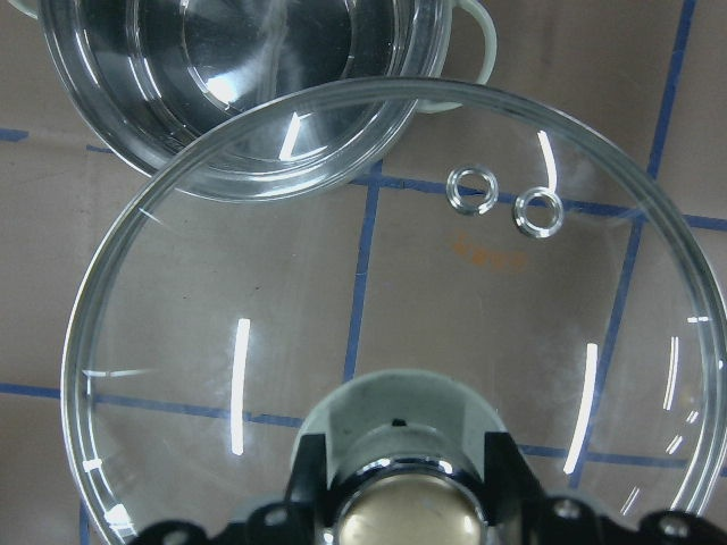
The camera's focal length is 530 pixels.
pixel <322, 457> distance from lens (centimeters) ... 14.2
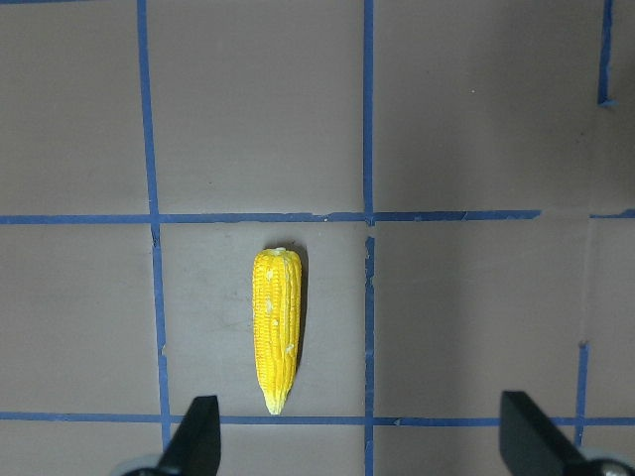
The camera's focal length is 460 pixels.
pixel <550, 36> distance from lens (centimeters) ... 46.7
